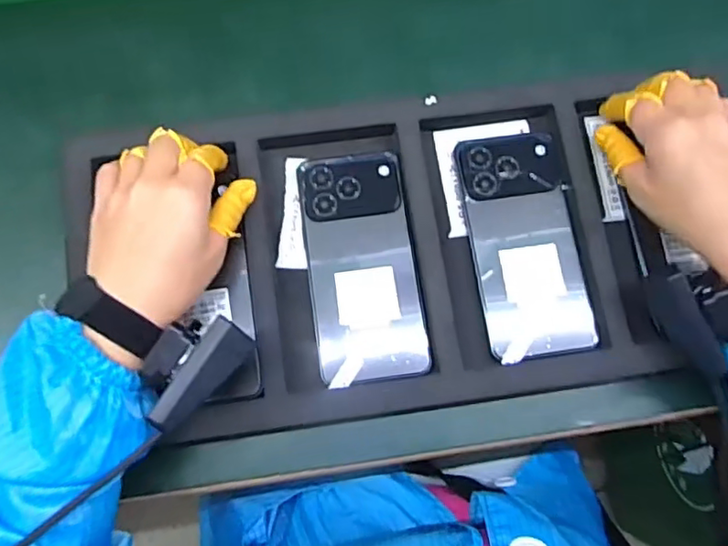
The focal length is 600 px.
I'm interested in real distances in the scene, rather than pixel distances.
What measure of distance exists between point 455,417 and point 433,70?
0.265 metres

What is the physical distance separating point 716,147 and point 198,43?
385 mm

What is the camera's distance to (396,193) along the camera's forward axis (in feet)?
1.393

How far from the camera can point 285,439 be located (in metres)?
0.417

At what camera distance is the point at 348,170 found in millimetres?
425

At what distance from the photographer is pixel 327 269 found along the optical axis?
0.411 metres

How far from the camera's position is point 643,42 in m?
0.455

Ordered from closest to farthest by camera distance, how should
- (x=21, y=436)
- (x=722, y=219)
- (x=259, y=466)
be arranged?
(x=21, y=436) → (x=722, y=219) → (x=259, y=466)

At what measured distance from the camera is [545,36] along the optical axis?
0.465 meters

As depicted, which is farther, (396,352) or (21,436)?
(396,352)

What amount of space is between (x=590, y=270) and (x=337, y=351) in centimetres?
18.1

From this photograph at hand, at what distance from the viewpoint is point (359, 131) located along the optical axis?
434 millimetres

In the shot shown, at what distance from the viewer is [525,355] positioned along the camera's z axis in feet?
1.316

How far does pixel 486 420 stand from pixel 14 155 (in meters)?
0.393

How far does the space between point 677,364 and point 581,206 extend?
0.394ft

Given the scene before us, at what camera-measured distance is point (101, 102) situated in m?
0.458

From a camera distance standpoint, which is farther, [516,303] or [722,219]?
[516,303]

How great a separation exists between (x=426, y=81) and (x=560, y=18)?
0.390ft

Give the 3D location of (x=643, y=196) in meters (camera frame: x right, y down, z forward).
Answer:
(0.182, -0.050, 0.390)

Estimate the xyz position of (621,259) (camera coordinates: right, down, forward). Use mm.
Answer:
(185, -10, 429)

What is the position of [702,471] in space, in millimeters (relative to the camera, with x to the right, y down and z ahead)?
(413, 241, 728)

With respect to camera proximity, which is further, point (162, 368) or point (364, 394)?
point (364, 394)

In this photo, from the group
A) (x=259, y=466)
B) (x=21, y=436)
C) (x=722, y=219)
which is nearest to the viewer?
(x=21, y=436)
